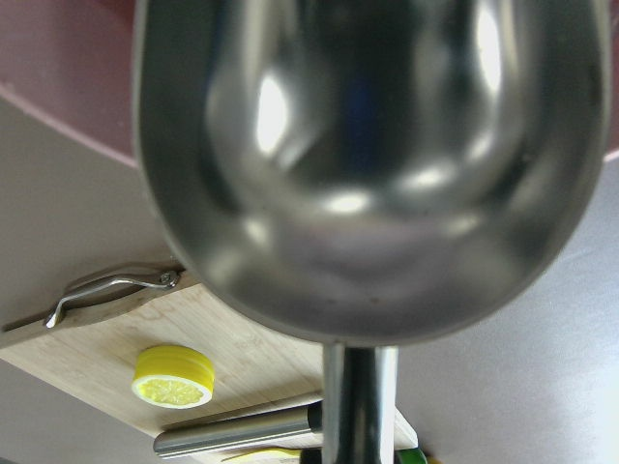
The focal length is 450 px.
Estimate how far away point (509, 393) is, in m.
0.418
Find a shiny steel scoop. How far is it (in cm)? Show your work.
Position in the image: (368, 169)
Endpoints: (144, 173), (597, 173)
Apparent span = 597 − 144 = 453 px
True span ≈ 11.9 cm
Distance = focal length × true span / apparent span = 450 × 11.9 / 453 = 11.8 cm
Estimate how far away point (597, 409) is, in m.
0.438
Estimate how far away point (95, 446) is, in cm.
52.4
